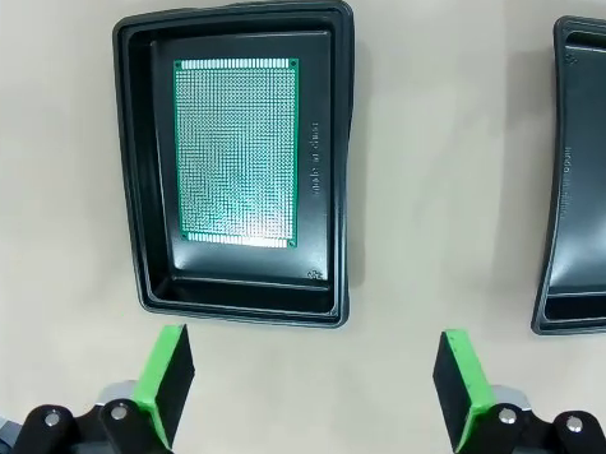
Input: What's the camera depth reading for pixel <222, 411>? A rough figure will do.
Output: 14 inches
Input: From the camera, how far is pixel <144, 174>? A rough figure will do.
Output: 11 inches
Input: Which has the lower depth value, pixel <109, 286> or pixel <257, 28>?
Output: pixel <257, 28>
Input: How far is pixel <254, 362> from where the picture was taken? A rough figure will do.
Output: 13 inches
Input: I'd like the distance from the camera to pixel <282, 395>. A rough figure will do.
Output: 13 inches
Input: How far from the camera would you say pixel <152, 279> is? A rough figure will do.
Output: 12 inches
